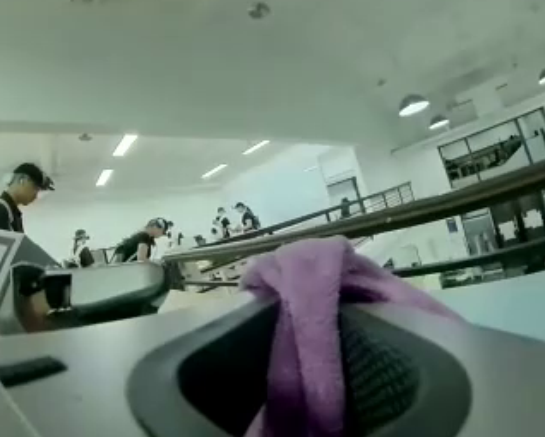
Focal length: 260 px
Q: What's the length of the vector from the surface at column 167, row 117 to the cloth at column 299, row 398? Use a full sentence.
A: The 3D distance between the surface at column 167, row 117 and the cloth at column 299, row 398 comes to 2.706 m.
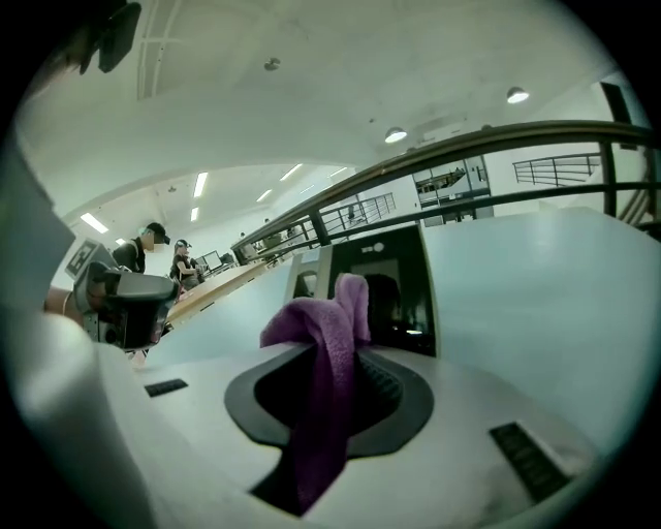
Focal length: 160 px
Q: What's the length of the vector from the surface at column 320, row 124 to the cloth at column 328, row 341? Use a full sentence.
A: The 3D distance between the surface at column 320, row 124 and the cloth at column 328, row 341 comes to 3.760 m.
